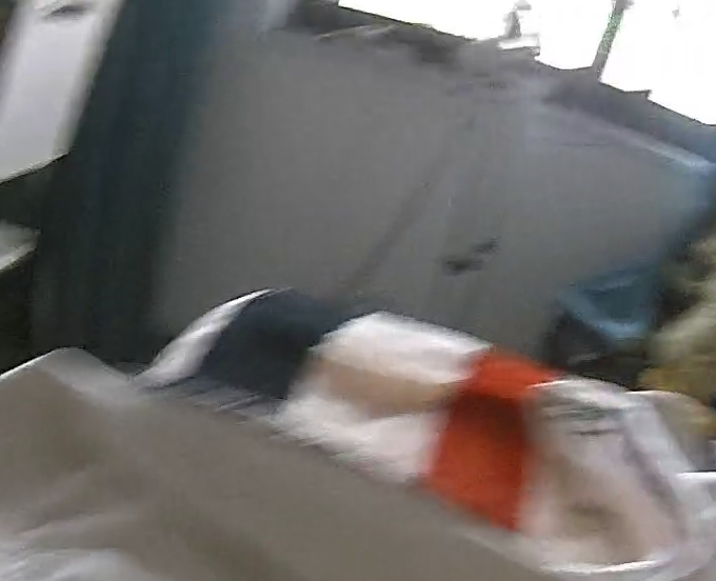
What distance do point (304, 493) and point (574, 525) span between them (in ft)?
0.914

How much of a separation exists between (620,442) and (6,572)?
1.715 ft

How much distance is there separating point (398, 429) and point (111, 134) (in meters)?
1.434

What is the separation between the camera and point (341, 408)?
25.70 inches

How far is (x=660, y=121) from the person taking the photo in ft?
5.881

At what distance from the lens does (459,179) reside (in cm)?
179.4

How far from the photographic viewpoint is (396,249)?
1860 millimetres

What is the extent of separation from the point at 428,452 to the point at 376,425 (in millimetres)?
49

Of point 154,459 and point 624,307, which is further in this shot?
point 624,307

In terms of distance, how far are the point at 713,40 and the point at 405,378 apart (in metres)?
1.526

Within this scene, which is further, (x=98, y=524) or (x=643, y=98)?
(x=643, y=98)

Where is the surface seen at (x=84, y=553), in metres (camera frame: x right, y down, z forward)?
(-0.145, 0.130, 0.376)

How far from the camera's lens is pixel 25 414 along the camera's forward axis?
0.441 metres

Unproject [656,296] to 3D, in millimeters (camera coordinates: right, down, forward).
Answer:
(646, -4, 1634)

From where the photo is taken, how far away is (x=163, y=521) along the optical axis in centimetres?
41.2

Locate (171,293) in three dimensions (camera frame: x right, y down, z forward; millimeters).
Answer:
(-488, -5, 2027)

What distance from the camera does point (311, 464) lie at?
0.438 metres

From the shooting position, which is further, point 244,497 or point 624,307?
point 624,307

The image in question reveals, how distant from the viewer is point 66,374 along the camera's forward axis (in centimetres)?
45.2

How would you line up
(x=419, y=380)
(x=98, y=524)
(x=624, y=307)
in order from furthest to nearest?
1. (x=624, y=307)
2. (x=419, y=380)
3. (x=98, y=524)

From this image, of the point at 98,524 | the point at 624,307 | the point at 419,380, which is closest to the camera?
the point at 98,524

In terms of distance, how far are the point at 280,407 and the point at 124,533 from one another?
240mm

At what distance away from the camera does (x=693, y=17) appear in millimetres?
1757
